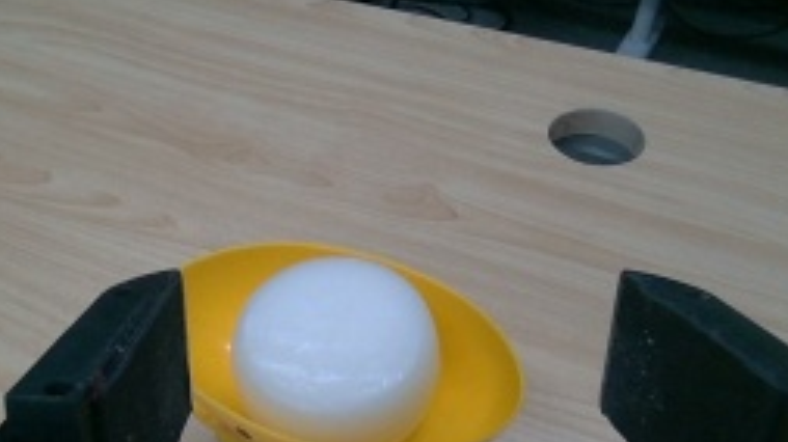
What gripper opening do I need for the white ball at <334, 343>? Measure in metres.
Around 0.062 metres, I'd say.
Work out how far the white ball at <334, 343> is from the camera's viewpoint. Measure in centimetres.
I'd say 20.4 centimetres.
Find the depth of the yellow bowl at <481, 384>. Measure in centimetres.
Close to 21.8 centimetres.
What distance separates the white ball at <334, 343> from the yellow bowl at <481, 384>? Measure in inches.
~2.0 inches
